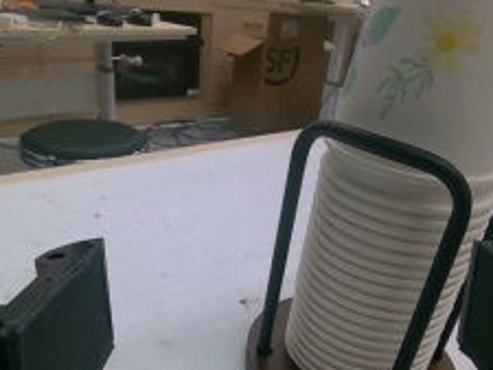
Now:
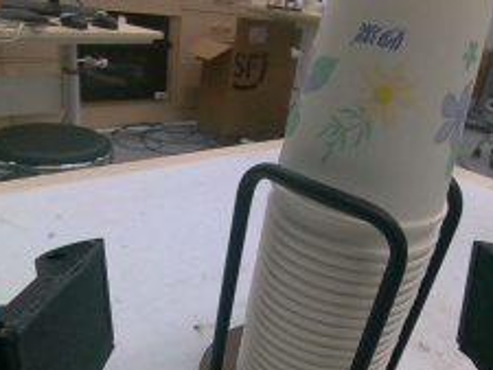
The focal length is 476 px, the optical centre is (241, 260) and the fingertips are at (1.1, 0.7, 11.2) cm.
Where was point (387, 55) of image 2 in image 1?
[450, 2]
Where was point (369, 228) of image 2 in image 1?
[430, 182]
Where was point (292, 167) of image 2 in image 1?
[350, 122]
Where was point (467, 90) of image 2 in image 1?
out of view
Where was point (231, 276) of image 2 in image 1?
[283, 243]
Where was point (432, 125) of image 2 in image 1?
out of view
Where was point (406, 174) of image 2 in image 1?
[469, 125]
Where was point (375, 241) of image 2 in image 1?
[436, 197]
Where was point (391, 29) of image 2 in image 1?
out of view
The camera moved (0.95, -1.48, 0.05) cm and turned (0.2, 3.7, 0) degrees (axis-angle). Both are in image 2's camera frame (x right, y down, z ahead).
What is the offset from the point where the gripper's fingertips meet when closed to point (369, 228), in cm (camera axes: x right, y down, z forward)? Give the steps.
Match in image 1: (430, 182)
Lens distortion: small
Corrected for the turn = (430, 182) rotated by (-0.2, -3.7, 0) degrees = (395, 185)
Disparity in y = 185 - 228 = -43 px
Pixels from centre = 185 - 260 = -75 px
Depth = (focal length × move down - pixels from centre × move ahead) / disparity = (476 × (-1.48) - (-75) × 0.05) / (-43) = (-704.48 - (-3.75)) / (-43) = -700.73 / (-43) = 16.3 cm
Right of the camera = (x - centre x) × depth / focal length = (369 - 241) × 16.3 / 476 = 4.4 cm
Down from the camera = (y - centre y) × depth / focal length = (228 - 260) × 16.3 / 476 = -1.1 cm
From the fingertips = (right, down, depth) - fingertips = (4.4, -1.1, 16.3) - (1.1, 0.7, 11.2) = (3.3, -1.8, 5.1) cm
Between the fingers? no
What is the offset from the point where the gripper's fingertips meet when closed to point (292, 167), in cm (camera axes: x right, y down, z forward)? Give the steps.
Match in image 1: (350, 122)
Lens distortion: small
Corrected for the turn = (350, 122) rotated by (-0.2, -3.7, 0) degrees = (318, 126)
Disparity in y = 126 - 167 = -41 px
Pixels from centre = 126 - 260 = -134 px
Depth = (focal length × move down - pixels from centre × move ahead) / disparity = (476 × (-1.48) - (-134) × 0.05) / (-41) = (-704.48 - (-6.7)) / (-41) = -697.78 / (-41) = 17.0 cm
Right of the camera = (x - centre x) × depth / focal length = (292 - 241) × 17.0 / 476 = 1.8 cm
Down from the camera = (y - centre y) × depth / focal length = (167 - 260) × 17.0 / 476 = -3.3 cm
From the fingertips = (right, down, depth) - fingertips = (1.8, -3.3, 17.0) - (1.1, 0.7, 11.2) = (0.7, -4.0, 5.8) cm
Between the fingers? no
